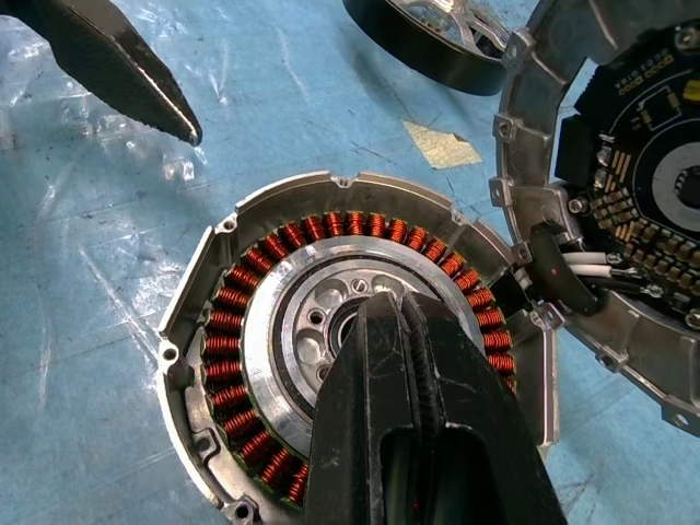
Prompt: What's the camera's distance to pixel (579,149)?
A) 2 inches B) 4 inches
Response: B

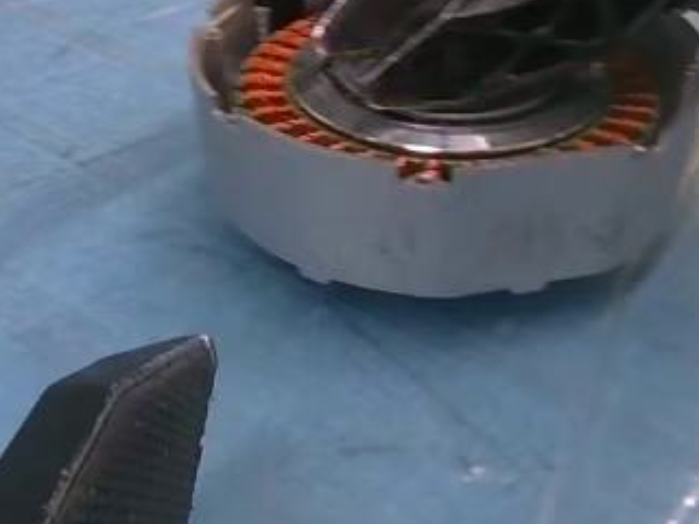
Prompt: What's the camera's distance to pixel (678,509)?
A) 2 inches B) 4 inches
Response: B

